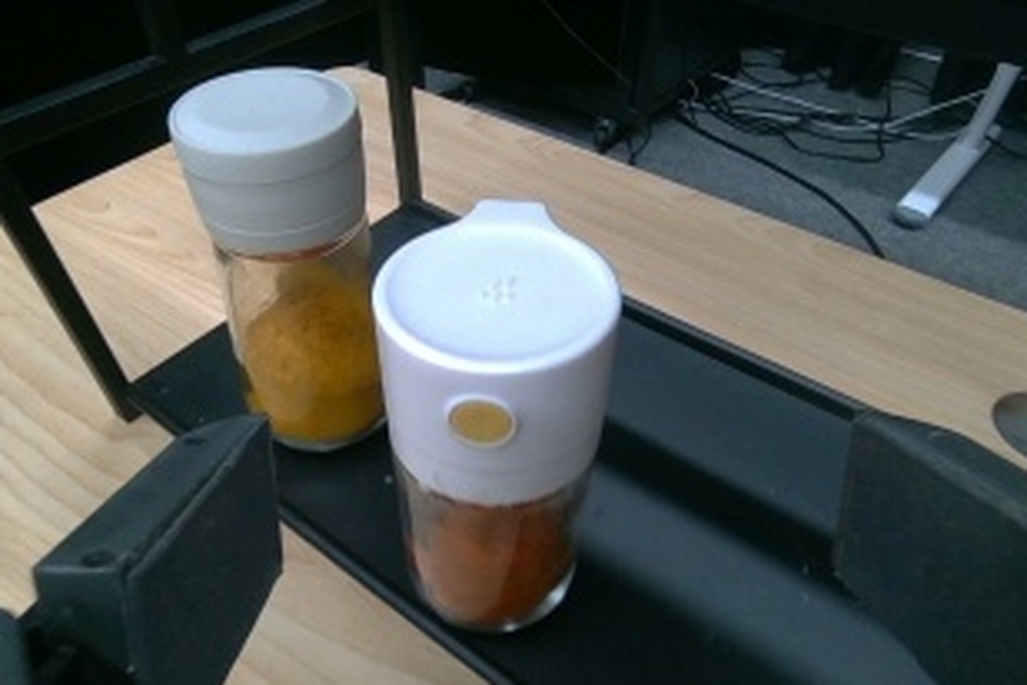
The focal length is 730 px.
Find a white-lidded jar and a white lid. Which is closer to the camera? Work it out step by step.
White-lidded jar: pixel (267, 124), depth ≈ 20.9 cm
White lid: pixel (496, 294), depth ≈ 17.2 cm
Compare the depths: 17.2 < 20.9
Closer to the camera: white lid
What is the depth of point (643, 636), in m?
0.250
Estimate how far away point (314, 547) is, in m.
0.270
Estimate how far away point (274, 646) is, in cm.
26.1
